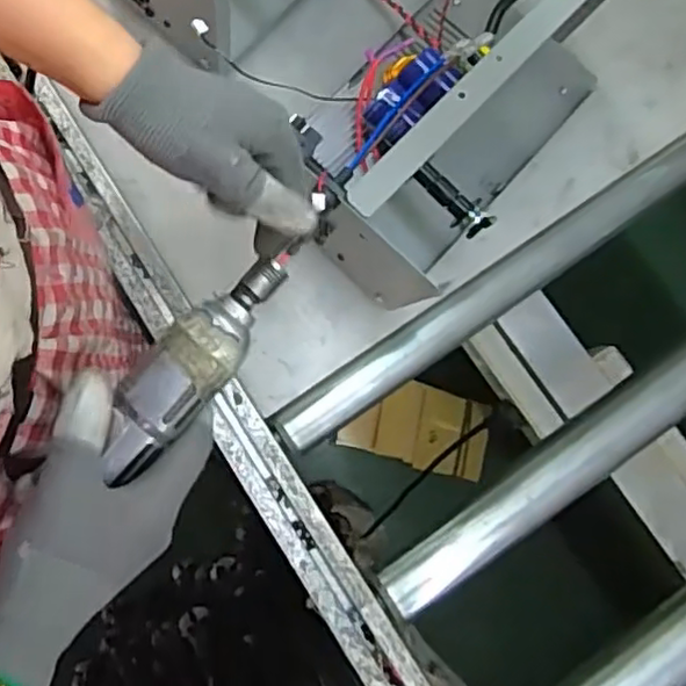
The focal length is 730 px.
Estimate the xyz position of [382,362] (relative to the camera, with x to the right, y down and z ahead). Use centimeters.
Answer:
(2.9, 1.1, 64.1)

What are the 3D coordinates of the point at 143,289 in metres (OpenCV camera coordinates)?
(-0.167, -0.045, 0.594)

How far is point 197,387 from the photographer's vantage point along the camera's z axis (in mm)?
375

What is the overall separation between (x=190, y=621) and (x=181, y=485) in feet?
1.26

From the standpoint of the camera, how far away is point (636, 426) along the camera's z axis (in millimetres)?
669

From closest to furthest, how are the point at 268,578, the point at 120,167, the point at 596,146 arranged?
the point at 120,167 → the point at 596,146 → the point at 268,578

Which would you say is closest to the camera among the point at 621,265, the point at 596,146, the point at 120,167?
the point at 120,167

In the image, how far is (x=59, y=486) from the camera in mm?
339

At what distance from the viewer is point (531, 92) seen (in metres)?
0.62

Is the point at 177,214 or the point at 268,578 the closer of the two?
the point at 177,214

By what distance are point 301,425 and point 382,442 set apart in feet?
2.26

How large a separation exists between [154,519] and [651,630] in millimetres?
459

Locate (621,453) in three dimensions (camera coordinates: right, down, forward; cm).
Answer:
(21.9, 8.0, 66.7)

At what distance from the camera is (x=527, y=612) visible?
1.25 meters

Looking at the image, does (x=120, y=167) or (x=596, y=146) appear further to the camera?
(x=596, y=146)

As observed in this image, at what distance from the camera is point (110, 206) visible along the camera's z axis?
23.27 inches

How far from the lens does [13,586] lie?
0.33 metres

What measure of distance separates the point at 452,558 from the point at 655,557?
673mm

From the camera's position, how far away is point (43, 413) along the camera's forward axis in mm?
408

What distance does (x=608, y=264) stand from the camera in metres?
1.51

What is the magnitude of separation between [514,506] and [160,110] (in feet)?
1.49

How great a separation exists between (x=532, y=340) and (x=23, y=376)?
0.61 metres
